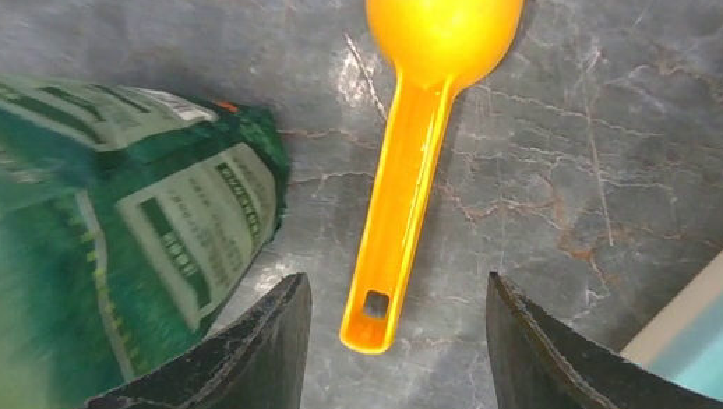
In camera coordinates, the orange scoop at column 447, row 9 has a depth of 21.0 cm.
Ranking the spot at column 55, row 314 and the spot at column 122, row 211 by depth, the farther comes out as the spot at column 122, row 211.
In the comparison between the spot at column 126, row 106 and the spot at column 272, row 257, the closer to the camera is the spot at column 126, row 106.
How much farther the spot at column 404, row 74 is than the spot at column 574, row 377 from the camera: 15.2 cm.
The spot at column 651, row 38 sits 23.1 cm from the camera.
